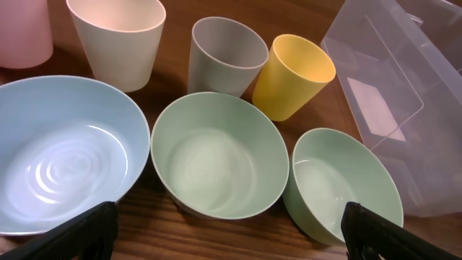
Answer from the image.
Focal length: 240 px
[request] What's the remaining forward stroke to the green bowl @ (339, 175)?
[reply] 14.9 cm
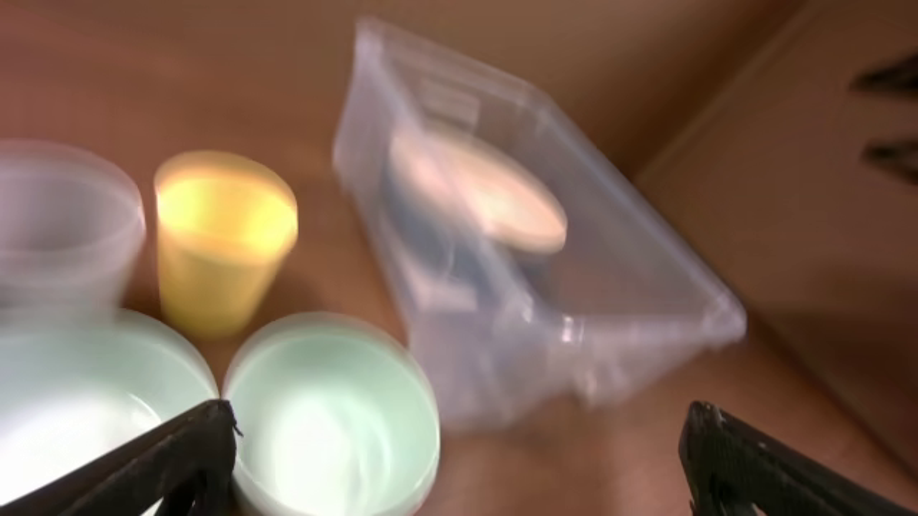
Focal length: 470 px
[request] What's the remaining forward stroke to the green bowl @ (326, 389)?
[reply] 16.3 cm
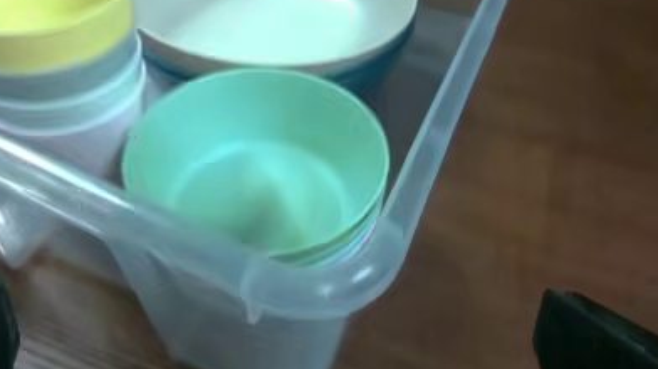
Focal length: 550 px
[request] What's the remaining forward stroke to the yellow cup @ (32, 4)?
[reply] 17.4 cm
